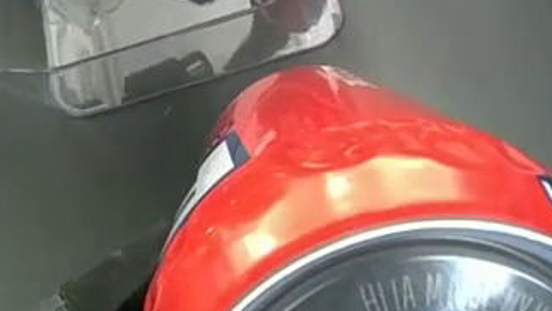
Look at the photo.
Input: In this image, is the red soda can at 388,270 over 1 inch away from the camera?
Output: Yep.
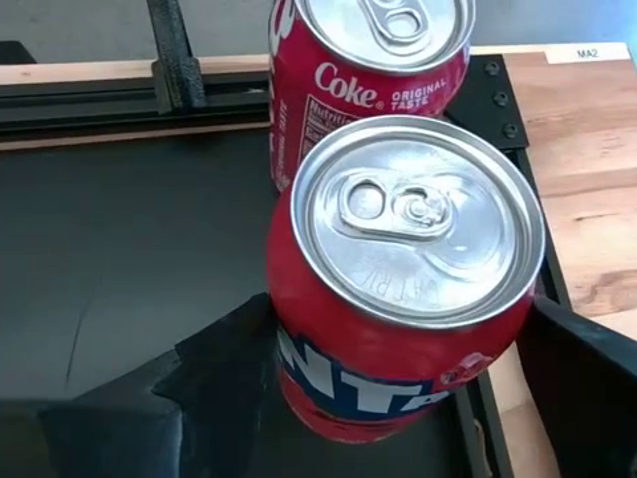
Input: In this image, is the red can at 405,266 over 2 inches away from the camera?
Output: Yep.
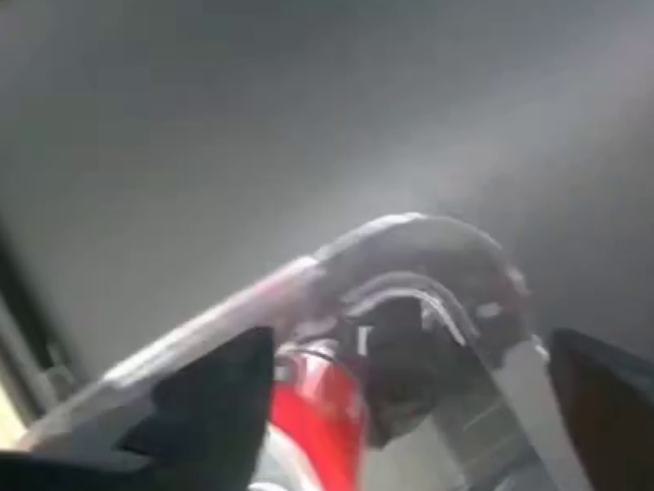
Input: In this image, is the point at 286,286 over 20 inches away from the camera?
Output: Nope.
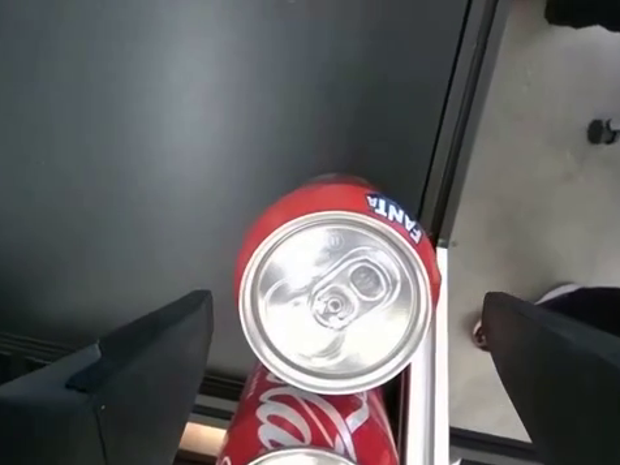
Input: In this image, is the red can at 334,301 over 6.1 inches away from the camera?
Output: Nope.
